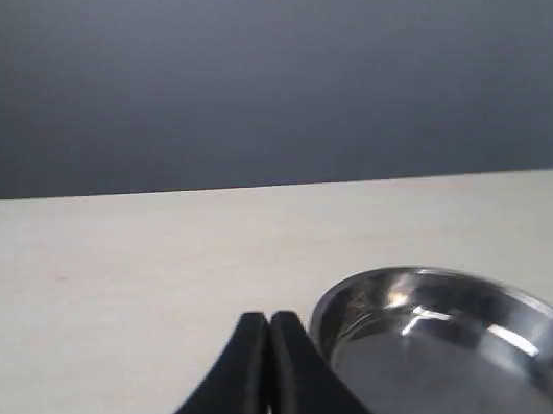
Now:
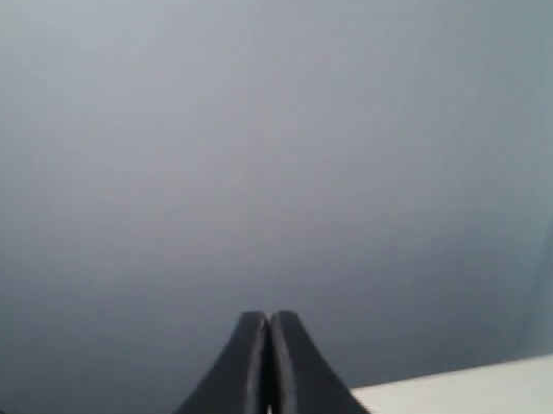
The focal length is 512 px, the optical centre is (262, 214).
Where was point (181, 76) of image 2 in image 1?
out of view
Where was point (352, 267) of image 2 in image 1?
[384, 97]
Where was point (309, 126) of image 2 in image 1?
out of view
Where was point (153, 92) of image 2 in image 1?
out of view
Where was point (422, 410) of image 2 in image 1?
[447, 189]
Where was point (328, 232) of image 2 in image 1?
[362, 55]
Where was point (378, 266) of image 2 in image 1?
[410, 98]
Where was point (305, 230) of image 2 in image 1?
[339, 52]
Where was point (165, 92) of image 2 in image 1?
out of view
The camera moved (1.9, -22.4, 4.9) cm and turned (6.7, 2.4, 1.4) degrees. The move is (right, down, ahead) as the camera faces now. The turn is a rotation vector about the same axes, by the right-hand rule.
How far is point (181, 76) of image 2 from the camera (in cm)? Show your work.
Match in image 1: out of view, so can't triangulate
Estimated depth ≈ 79.1 cm
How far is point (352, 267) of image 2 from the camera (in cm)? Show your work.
Match in image 1: (384, 97)
Lens distortion: small
Corrected for the turn = (384, 97) rotated by (-6.7, -2.4, -1.4) degrees = (357, 157)
Shift in y = 157 − 267 = -110 px
Pixels from centre = 157 − 214 = -57 px
Depth = (focal length × move down − pixels from centre × move ahead) ÷ shift = (512 × (-22.4) − (-57) × 4.9) ÷ (-110) = (-11468.8 − (-279.3)) ÷ (-110) = -11189.5 ÷ (-110) = 101.7 cm
